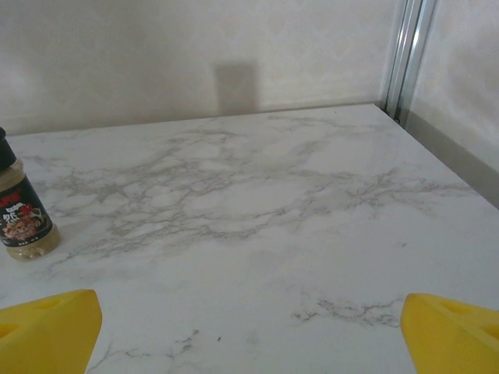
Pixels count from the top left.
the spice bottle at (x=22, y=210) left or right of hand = left
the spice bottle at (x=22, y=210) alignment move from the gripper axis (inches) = 6.9 left and 1.6 down
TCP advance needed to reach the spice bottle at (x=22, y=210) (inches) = 5.2
